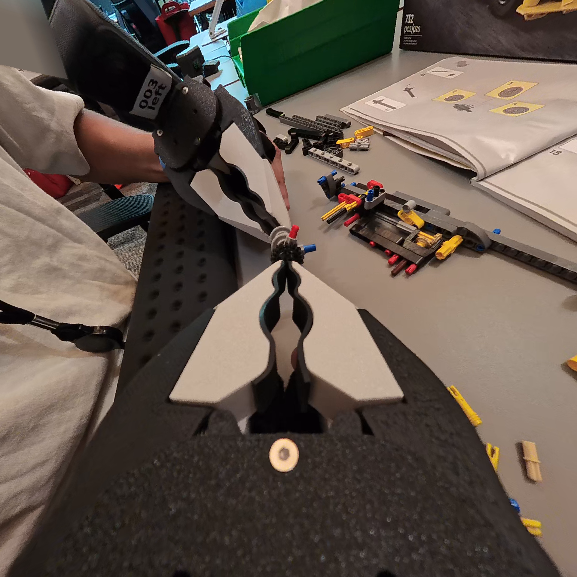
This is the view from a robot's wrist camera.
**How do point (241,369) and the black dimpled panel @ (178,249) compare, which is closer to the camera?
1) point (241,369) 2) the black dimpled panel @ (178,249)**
1

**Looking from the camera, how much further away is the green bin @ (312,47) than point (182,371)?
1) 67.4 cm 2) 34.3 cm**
2

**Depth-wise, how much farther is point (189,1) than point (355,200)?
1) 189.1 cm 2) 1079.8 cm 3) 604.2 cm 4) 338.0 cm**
4

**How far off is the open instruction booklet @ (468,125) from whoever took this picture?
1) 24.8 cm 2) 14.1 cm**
1

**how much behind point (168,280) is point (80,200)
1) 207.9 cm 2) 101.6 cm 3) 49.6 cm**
1

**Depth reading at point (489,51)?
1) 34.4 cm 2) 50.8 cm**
1

